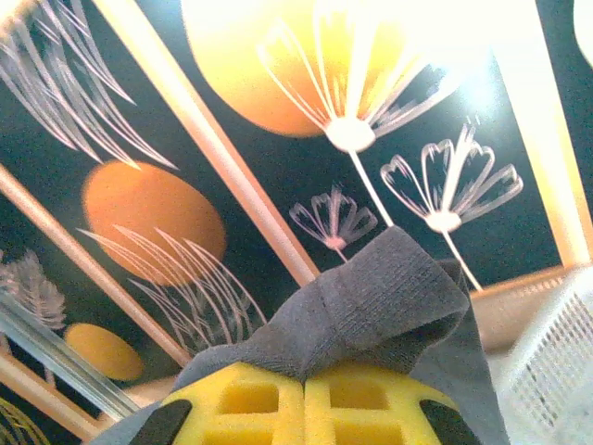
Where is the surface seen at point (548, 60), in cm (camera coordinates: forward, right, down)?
(36.6, 25.4, -16.7)

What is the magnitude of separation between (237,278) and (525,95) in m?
0.459

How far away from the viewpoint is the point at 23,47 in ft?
1.480

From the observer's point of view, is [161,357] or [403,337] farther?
[161,357]

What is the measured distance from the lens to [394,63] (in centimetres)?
39.1

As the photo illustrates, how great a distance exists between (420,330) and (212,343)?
677 millimetres

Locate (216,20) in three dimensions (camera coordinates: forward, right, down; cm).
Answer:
(39.8, -8.7, -22.5)

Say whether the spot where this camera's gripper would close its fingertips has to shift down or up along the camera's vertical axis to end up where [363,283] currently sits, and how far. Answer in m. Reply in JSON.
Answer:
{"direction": "up", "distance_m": 0.022}

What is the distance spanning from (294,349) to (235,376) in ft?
0.044

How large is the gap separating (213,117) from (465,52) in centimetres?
29.4

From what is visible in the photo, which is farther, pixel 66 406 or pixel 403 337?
pixel 66 406

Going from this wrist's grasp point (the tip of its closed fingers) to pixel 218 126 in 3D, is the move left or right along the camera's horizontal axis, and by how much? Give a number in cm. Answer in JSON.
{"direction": "left", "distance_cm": 10.1}

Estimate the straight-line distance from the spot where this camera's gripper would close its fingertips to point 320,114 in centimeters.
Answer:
38.1

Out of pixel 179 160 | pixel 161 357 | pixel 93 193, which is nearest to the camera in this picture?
pixel 179 160

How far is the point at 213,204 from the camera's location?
52.9cm

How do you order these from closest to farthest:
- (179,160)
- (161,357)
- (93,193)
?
(179,160) → (93,193) → (161,357)

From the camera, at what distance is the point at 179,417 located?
0.191ft

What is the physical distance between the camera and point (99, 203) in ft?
1.850

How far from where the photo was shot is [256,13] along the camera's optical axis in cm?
38.7

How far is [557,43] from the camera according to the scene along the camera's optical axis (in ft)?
1.172

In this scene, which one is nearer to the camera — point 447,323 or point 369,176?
point 447,323

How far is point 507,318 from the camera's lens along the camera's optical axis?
0.542 metres

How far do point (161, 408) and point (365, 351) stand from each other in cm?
4.1

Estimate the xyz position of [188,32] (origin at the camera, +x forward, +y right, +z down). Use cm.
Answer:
(40.9, -12.1, -21.8)

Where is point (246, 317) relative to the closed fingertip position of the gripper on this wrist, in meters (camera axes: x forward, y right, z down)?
(0.551, -0.090, 0.126)

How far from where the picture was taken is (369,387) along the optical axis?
0.070 meters

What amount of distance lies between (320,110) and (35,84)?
1.234 ft
